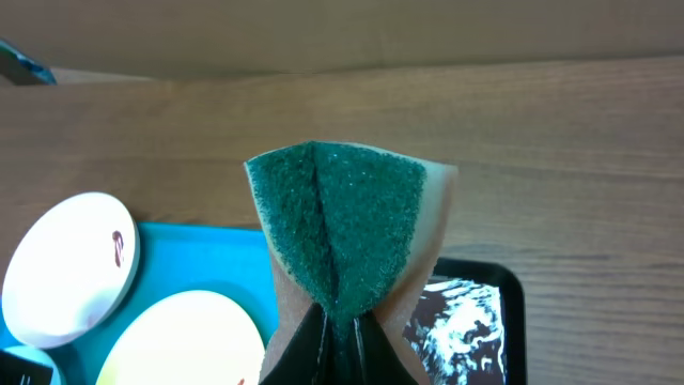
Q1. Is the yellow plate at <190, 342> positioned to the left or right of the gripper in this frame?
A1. Left.

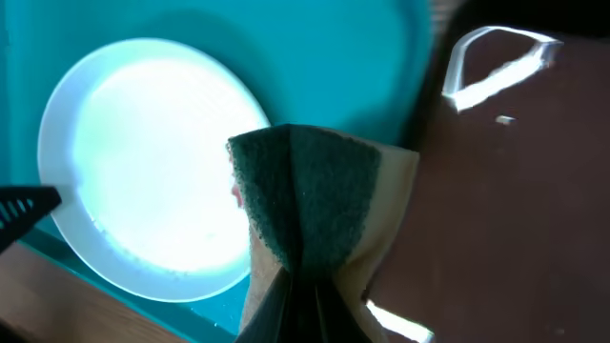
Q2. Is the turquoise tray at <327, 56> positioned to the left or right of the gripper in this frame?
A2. Right.

